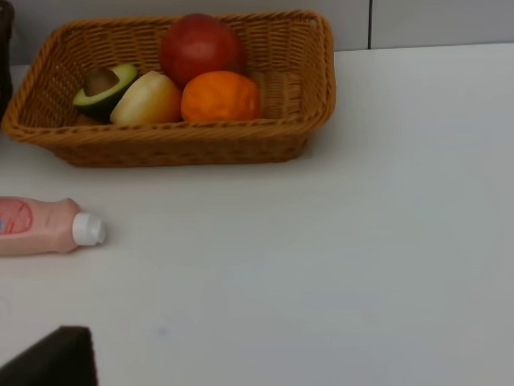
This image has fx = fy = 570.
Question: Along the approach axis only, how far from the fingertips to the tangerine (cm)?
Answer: 40.0 centimetres.

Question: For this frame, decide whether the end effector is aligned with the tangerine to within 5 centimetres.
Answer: No.

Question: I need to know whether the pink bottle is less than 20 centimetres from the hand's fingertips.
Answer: No.

